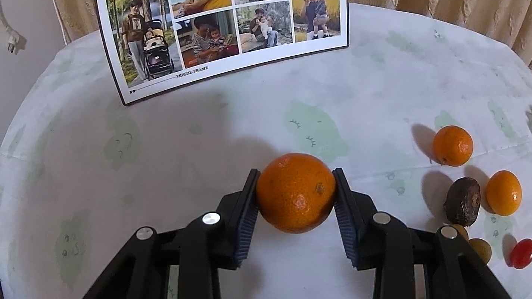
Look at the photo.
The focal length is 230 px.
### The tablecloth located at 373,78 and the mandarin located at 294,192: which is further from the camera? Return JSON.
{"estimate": "tablecloth"}

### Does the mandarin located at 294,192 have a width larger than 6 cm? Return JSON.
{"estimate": false}

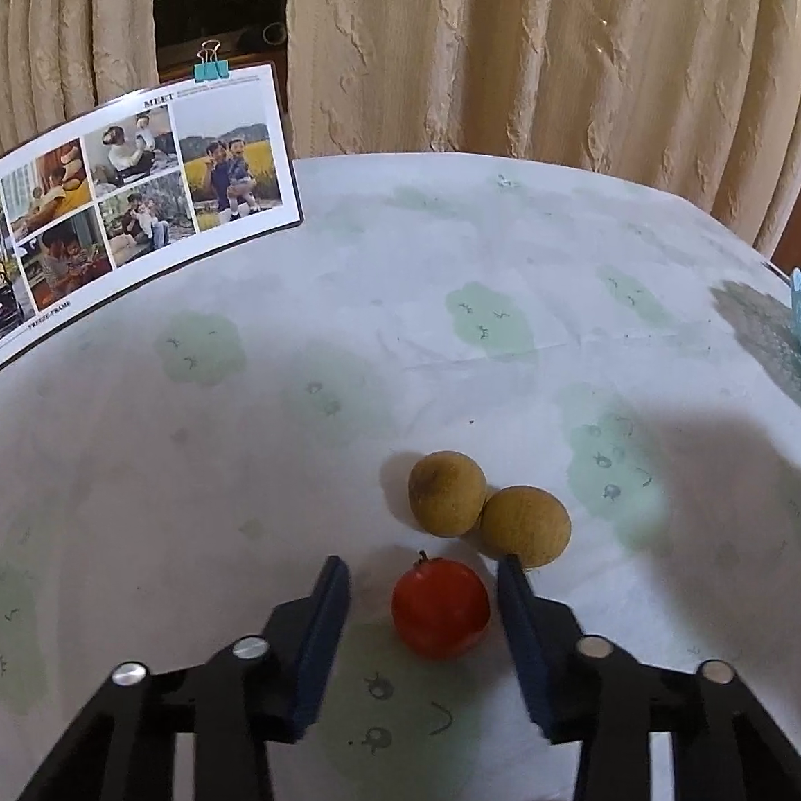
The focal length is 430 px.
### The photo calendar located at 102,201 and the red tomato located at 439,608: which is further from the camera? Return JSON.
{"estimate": "photo calendar"}

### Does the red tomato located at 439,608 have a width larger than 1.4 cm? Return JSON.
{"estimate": true}

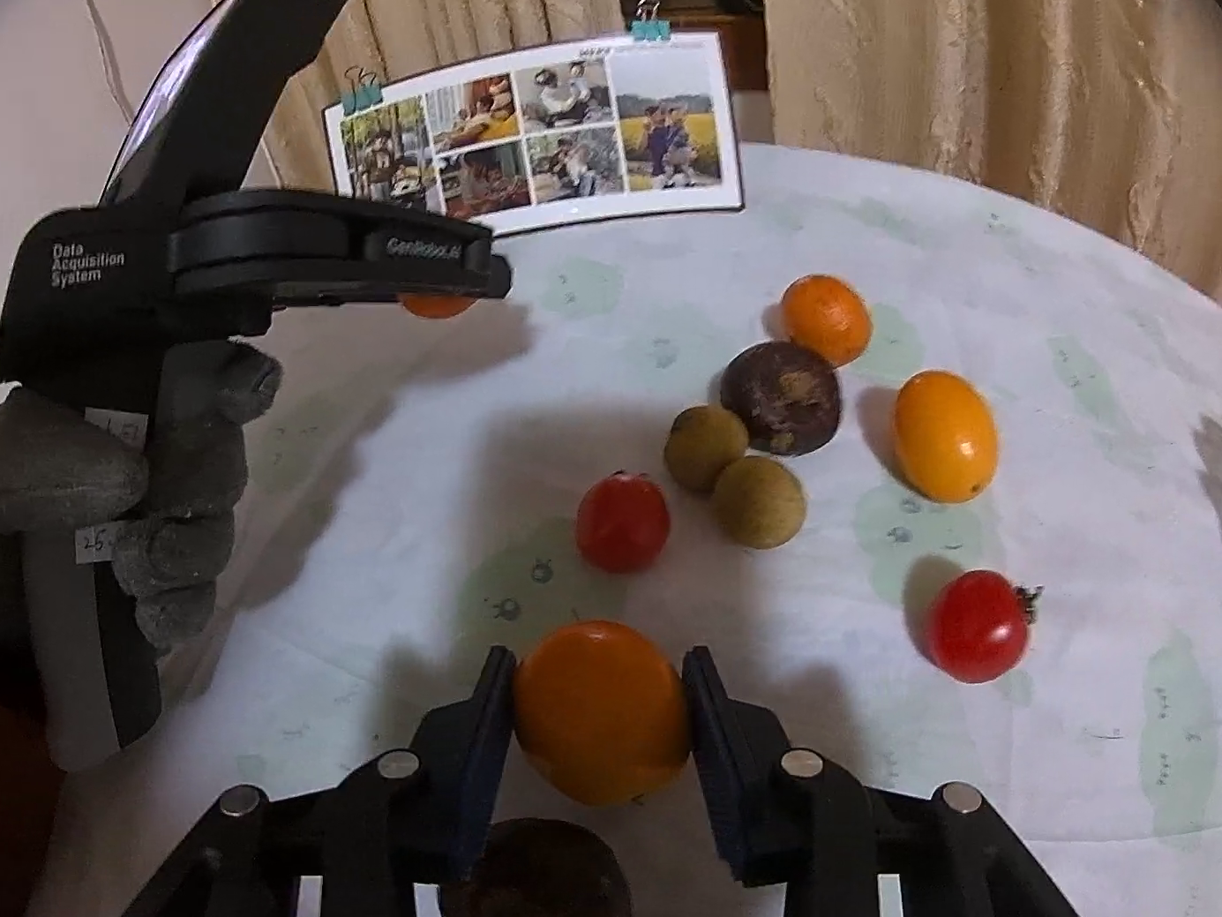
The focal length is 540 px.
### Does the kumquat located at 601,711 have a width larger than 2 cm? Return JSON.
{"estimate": true}

